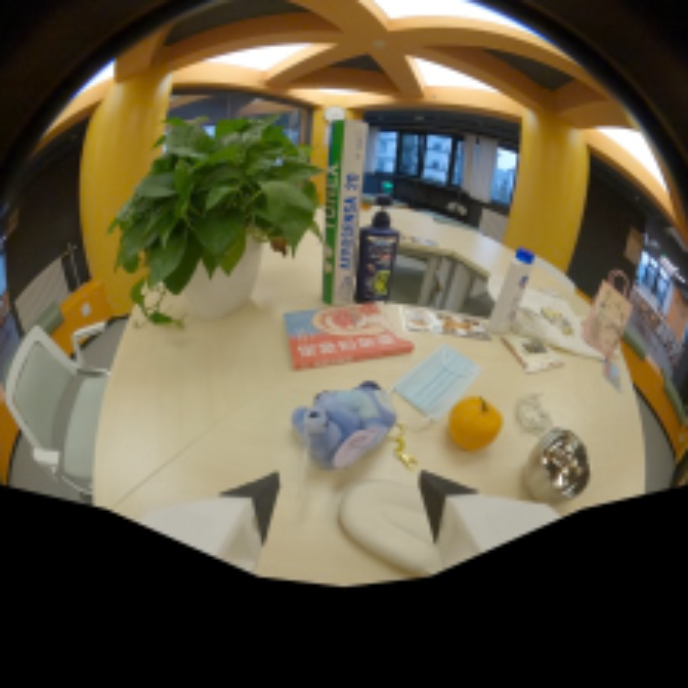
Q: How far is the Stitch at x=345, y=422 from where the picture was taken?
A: Maybe 27.2 cm.
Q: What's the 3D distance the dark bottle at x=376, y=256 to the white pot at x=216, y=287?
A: My estimate is 30.6 cm.
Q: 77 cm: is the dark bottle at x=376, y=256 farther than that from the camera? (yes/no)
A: No.
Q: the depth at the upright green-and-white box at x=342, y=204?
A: About 43.4 cm.
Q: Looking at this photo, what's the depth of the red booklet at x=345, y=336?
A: Somewhere near 46.6 cm.
